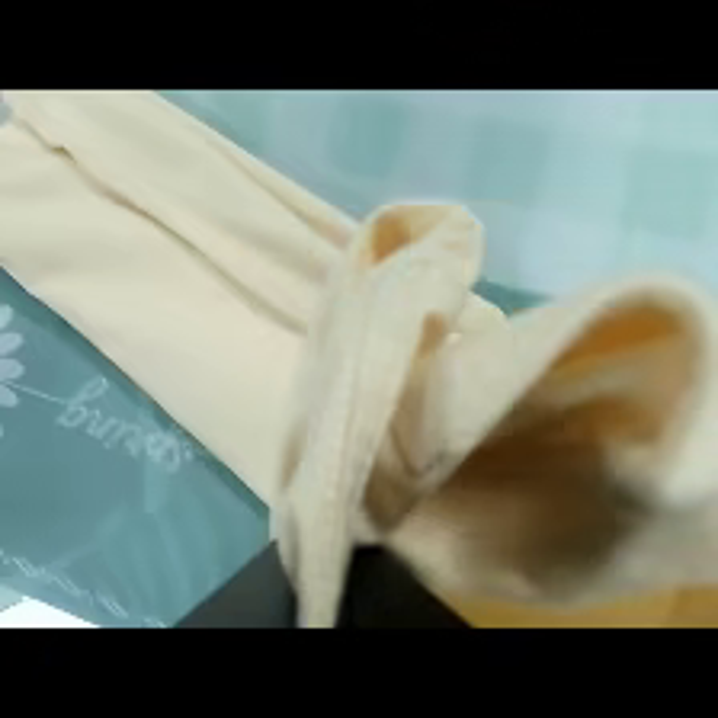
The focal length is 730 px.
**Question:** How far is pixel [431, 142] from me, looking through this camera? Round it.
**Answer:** 16 inches.

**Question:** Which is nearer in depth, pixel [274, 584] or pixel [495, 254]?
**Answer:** Pixel [274, 584].

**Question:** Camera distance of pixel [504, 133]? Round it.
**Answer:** 15 inches.

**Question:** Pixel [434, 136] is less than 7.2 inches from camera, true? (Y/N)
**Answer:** N.

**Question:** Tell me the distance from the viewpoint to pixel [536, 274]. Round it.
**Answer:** 15 inches.

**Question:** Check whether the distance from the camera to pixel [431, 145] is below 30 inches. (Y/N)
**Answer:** Y.

